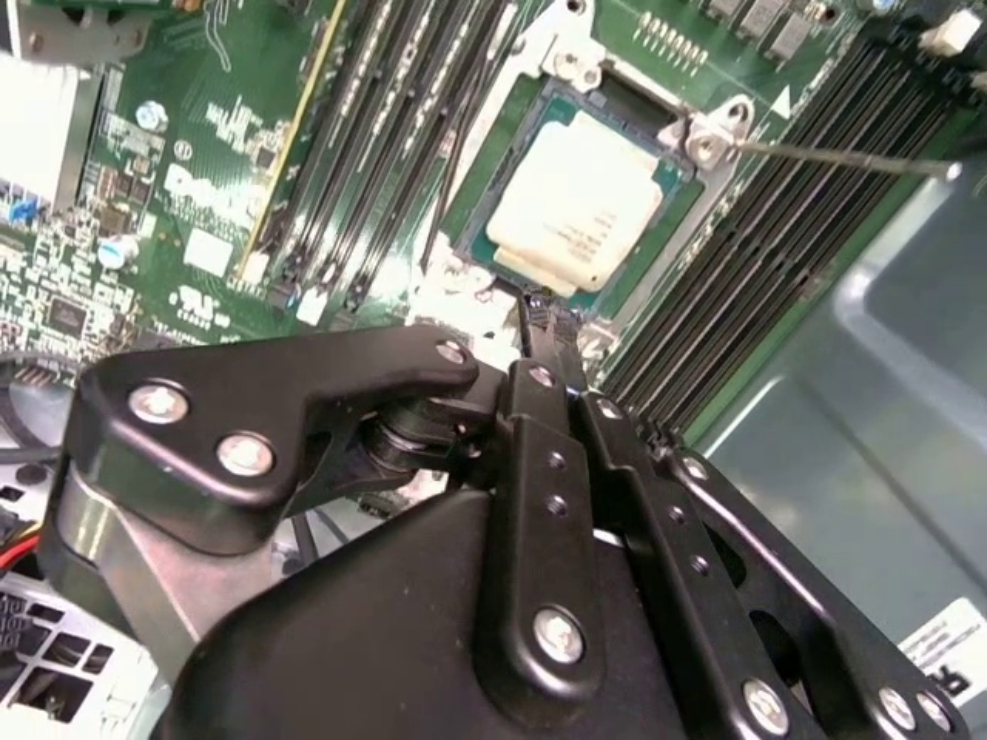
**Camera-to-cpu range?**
Estimated at 18.2 cm.

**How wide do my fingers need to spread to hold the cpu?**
4.3 cm

